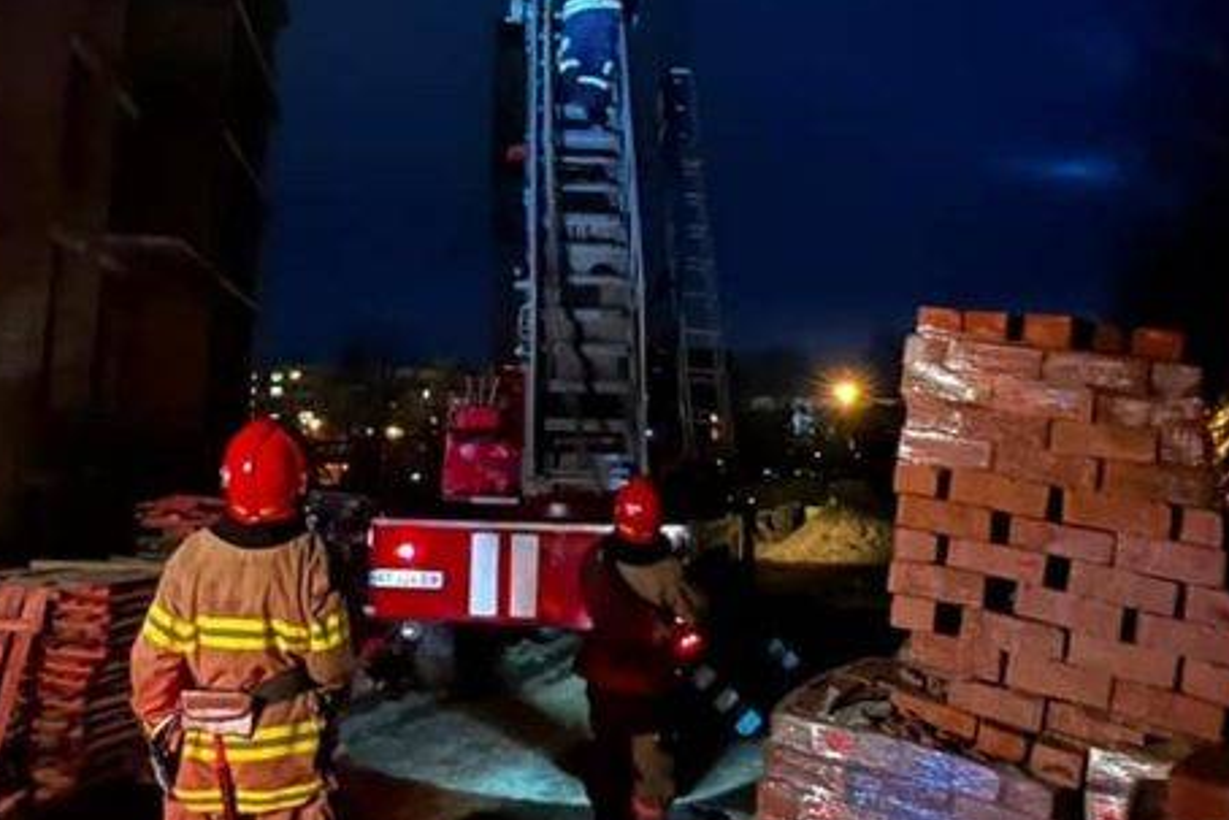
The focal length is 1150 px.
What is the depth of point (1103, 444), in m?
3.58
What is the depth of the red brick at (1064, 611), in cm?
353.1
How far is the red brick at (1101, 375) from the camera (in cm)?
362.5
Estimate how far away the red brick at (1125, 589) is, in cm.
345.1
